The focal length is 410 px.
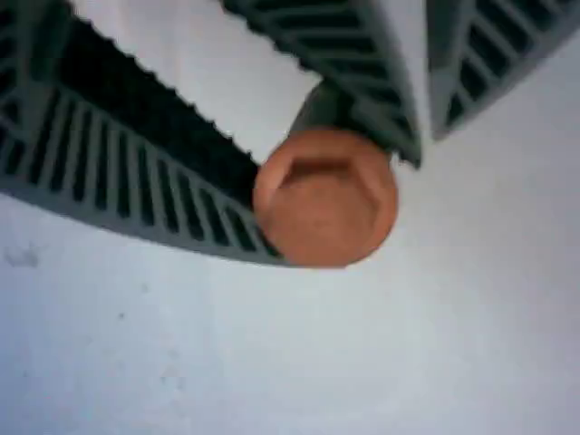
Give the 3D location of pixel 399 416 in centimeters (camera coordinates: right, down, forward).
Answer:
(6.6, 11.3, 22.9)

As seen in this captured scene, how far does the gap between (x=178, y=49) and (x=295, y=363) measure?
17.6cm

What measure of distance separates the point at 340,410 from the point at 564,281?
6.18 inches

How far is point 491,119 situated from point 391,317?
5.15 inches

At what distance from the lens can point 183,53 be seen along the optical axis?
0.212 meters

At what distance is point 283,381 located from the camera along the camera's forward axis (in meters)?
0.220

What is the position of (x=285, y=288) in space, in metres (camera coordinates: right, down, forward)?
(0.003, 0.041, 0.221)

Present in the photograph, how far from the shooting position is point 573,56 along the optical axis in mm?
257

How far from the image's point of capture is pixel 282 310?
22.0cm

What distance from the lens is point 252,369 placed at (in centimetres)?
21.7

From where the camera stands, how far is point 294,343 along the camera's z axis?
0.221 metres

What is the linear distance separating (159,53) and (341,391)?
20.3cm

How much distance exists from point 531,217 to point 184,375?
21.8 centimetres

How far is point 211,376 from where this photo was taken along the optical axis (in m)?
0.213

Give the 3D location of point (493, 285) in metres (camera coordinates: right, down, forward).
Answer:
(0.125, 0.043, 0.242)

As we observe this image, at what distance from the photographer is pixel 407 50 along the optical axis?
238 mm

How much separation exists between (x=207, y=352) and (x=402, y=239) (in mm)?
122

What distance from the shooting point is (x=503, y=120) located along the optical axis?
9.69 inches
